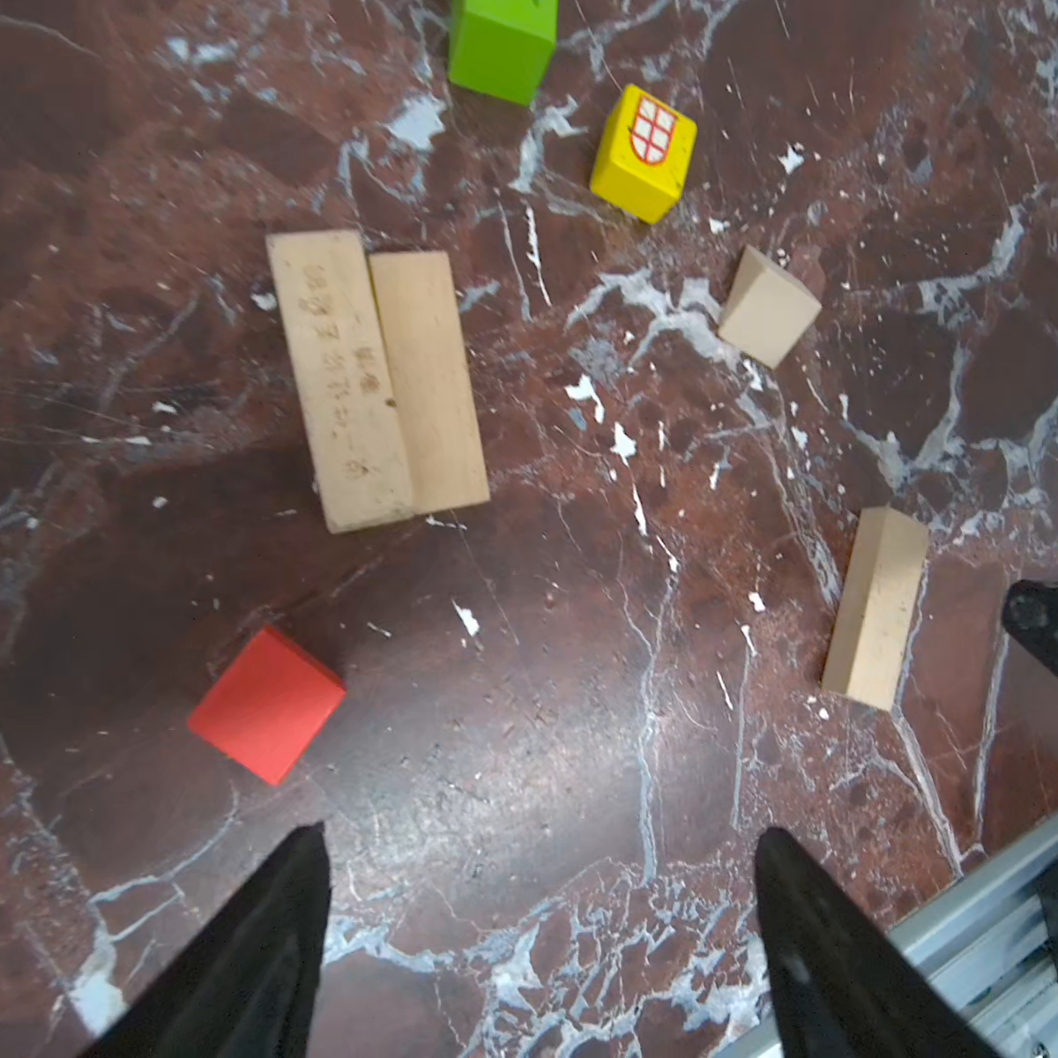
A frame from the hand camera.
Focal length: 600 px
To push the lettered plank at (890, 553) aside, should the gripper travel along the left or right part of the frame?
right

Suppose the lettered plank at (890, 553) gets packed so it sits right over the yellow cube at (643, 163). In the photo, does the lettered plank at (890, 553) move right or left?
left

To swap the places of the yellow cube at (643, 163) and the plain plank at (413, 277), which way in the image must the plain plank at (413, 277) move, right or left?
right

